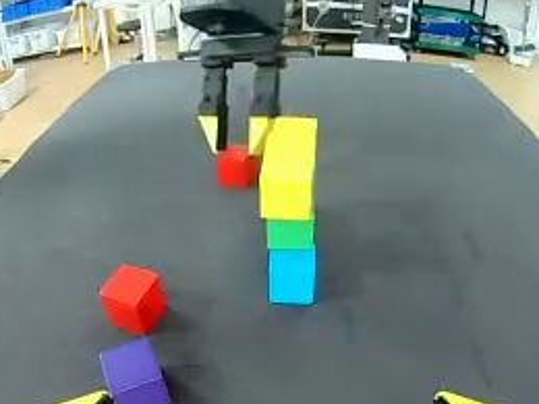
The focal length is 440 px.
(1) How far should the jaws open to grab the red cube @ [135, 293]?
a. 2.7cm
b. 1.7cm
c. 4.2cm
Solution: c.
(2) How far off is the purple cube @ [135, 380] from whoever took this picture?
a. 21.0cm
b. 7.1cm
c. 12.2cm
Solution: a.
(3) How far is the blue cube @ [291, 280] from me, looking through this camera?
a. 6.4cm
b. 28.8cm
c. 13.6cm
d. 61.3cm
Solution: b.
